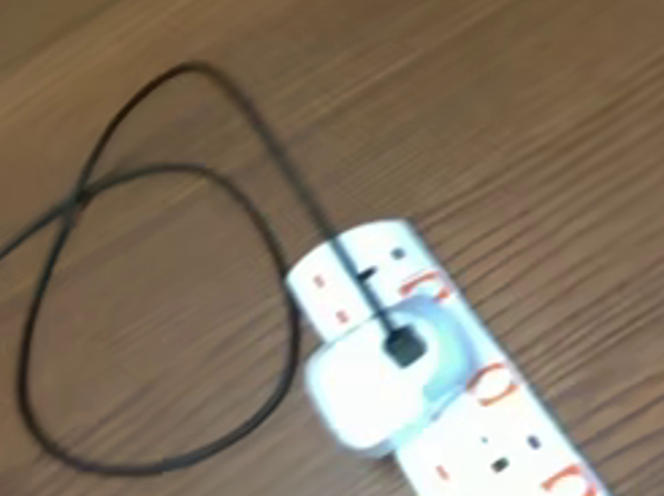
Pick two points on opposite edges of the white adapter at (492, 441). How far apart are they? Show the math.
True size ≈ 6.6 cm
Endpoints: (419, 495), (541, 405)
Size in the image = √((541 - 419)² + (495 - 405)²) = 152 px
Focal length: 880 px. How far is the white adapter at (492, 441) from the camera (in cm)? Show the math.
Depth = focal length · true size / size in the image = 880 · 6.6 / 152 = 38.2 cm
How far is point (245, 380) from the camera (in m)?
0.450
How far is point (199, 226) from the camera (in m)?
0.501
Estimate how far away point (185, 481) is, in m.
0.434
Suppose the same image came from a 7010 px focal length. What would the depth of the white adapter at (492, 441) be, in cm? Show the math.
Depth = focal length · true size / size in the image = 7010 · 6.6 / 152 = 304.4 cm
